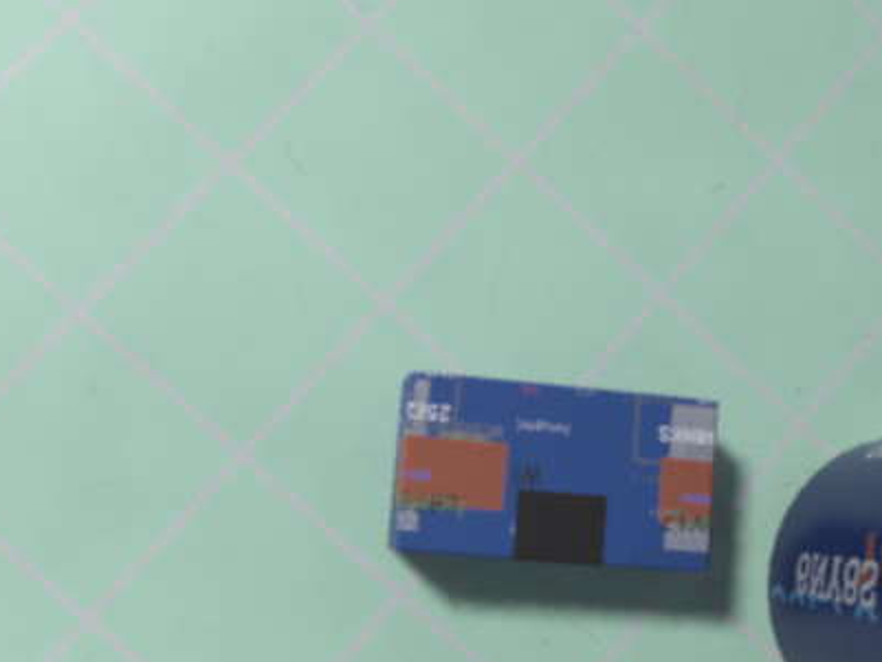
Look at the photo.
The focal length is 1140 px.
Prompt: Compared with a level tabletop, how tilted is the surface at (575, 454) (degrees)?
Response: 0 degrees

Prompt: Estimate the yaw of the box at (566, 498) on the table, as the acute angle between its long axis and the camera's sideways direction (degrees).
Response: 5 degrees

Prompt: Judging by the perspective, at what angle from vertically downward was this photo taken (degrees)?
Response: 11 degrees

